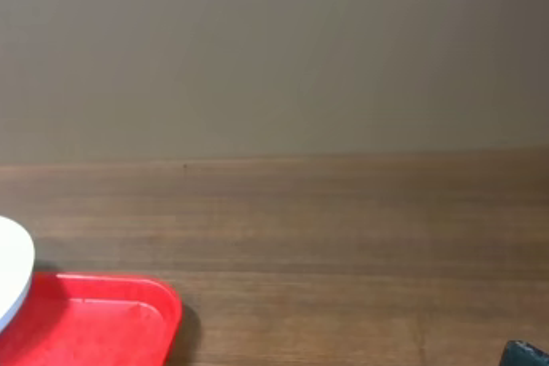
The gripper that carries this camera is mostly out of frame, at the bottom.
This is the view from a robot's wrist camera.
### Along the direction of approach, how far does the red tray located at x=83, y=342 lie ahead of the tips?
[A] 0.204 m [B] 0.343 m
A

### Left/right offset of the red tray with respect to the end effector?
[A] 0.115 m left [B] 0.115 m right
A

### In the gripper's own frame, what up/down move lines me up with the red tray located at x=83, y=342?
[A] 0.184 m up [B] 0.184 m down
B

